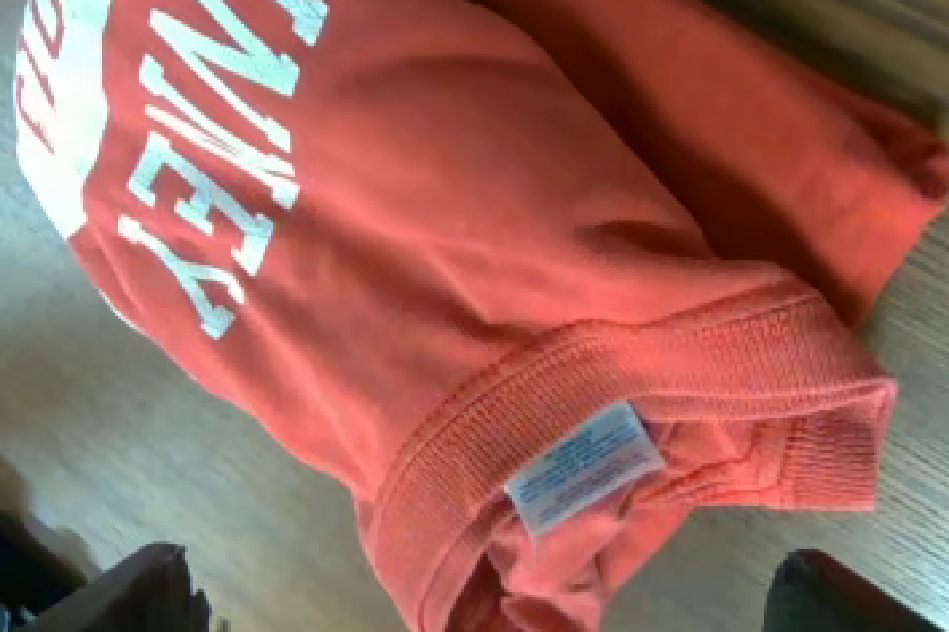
The small white label @ (604, 453) is approximately 1.5 centimetres in width.
The camera sees the garment @ (449, 186) at a depth of 17.3 centimetres.
At full length, the small white label @ (604, 453) measures close to 3.2 centimetres.
